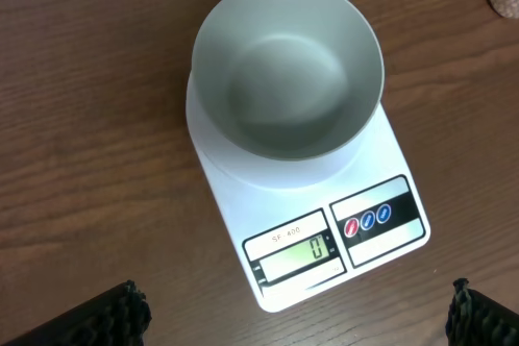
The range from the camera to the white scale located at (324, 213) is 10.4 inches.
The left/right displacement of the white scale relative to the tool tip is 0.7 inches right.
